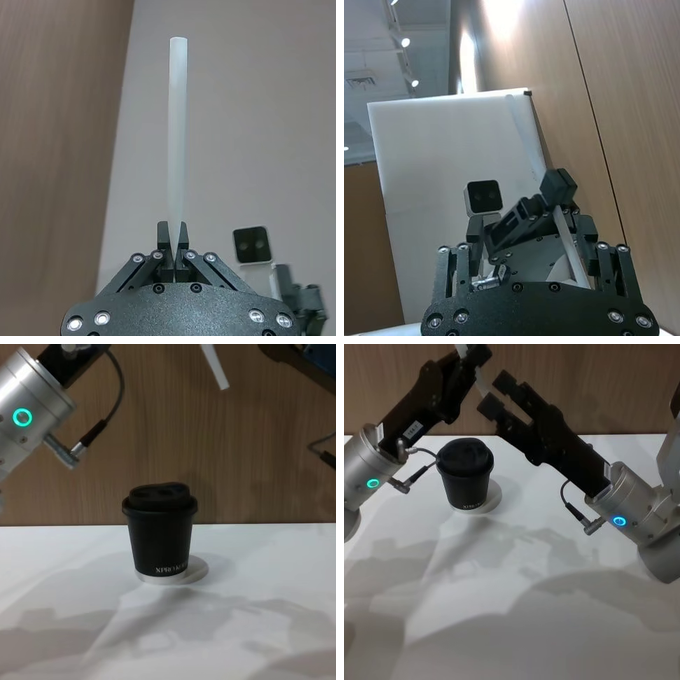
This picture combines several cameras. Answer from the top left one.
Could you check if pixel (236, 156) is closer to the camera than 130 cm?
Yes.
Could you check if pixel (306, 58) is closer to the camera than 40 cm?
No.
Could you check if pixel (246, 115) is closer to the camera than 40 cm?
No.
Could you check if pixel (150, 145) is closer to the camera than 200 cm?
Yes.
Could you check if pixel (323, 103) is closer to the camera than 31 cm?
No.
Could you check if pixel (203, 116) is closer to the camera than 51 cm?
No.
